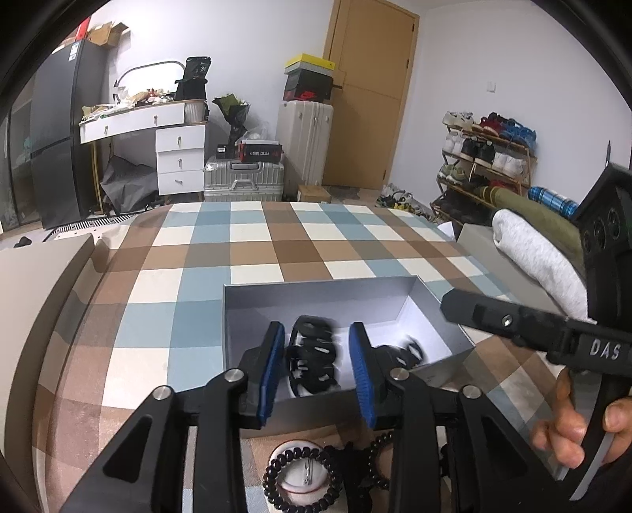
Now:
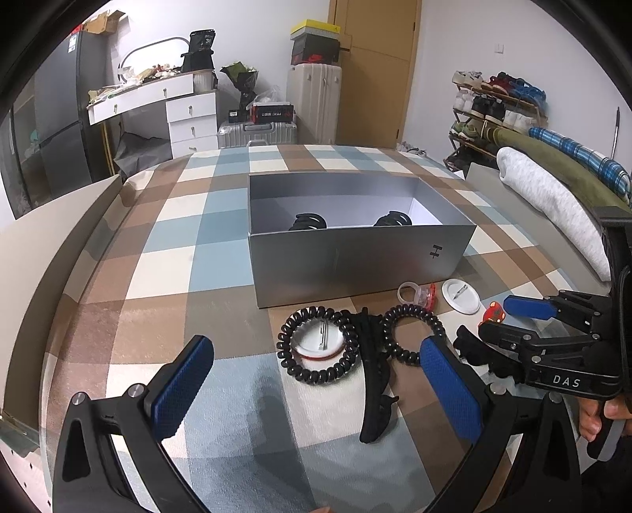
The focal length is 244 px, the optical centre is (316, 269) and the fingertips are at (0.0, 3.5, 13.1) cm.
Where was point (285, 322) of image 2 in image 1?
[270, 463]
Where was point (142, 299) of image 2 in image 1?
[119, 410]
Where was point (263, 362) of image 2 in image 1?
[250, 496]
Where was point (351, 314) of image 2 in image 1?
[336, 450]
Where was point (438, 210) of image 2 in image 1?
[434, 318]
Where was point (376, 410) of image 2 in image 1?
out of view
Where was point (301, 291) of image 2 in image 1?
[285, 427]
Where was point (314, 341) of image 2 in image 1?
[299, 476]
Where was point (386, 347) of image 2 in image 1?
[369, 480]
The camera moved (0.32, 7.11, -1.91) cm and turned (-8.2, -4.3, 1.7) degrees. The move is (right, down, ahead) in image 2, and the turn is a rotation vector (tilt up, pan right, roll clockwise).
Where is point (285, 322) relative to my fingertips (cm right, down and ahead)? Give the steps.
In image 1: (270, 463)
Lens distortion: too large to triangulate
Depth ≈ 15.2 cm
Right of the camera = (x - centre x) * depth / focal length = (285 - 316) * 15.2 / 244 = -1.9 cm
Down from the camera = (y - centre y) * depth / focal length = (322 - 269) * 15.2 / 244 = 3.3 cm
From the fingertips = (right, down, depth) - fingertips = (-1.9, 3.3, 15.2) - (0.0, 3.5, 13.1) = (-1.9, -0.2, 2.1) cm
If I closed now, would that point be between the fingertips? no
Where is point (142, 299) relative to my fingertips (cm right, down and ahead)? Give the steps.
In image 1: (119, 410)
Lens distortion: too large to triangulate
Depth ≈ 16.4 cm
Right of the camera ≈ -14.5 cm
Down from the camera ≈ 2.5 cm
From the fingertips = (right, down, depth) - fingertips = (-14.5, 2.5, 16.4) - (0.0, 3.5, 13.1) = (-14.5, -1.0, 3.3) cm
If I closed now, would that point be between the fingertips? no
